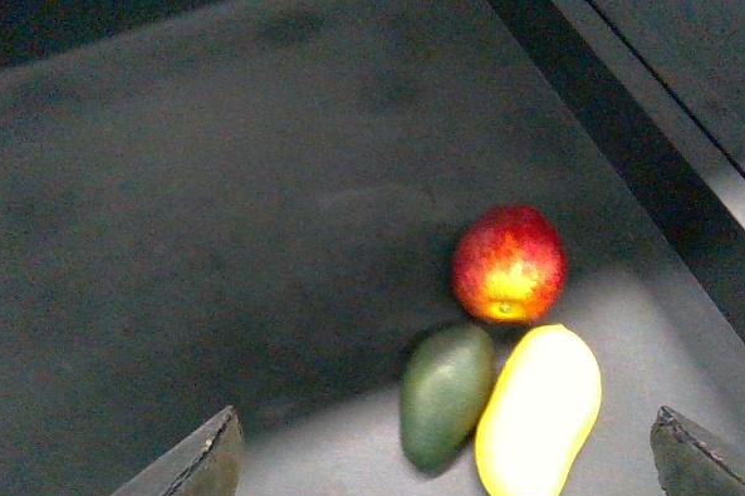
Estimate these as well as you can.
1. If the image is read out row by row starting from the top, is the smooth yellow oval mango reached after the red apple?
yes
2. Which way should the camera turn, right or left, for the smooth yellow oval mango to still be visible after whatever is at the centre of the current view has left the frame?
right
3. Compared with the red apple, does the smooth yellow oval mango have more room between it and the photo's bottom edge?
no
4. If the goal is to get the red apple nearer the photo's vertical midline, should I tap its right or left side?
right
